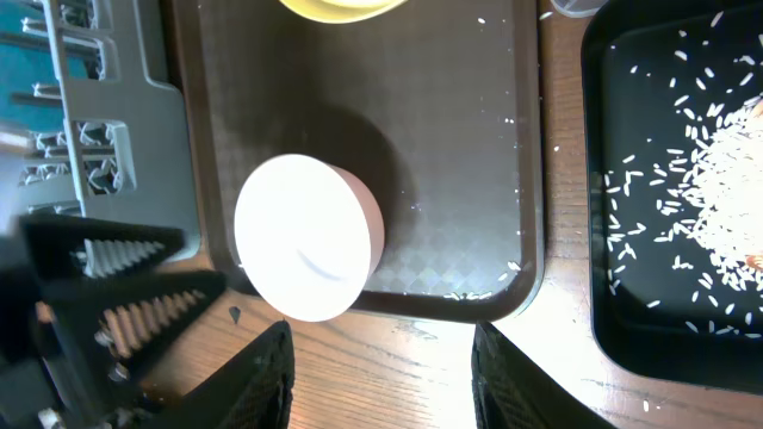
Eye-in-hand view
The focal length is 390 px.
Operator: How much lateral travel brings the tool tip in line with the black tray @ (647, 340)?
Robot: right: 15.3 cm
Operator: Along the gripper's forward direction, how far do the fingertips have left to the black tray @ (647, 340)?
Robot: 9.8 cm
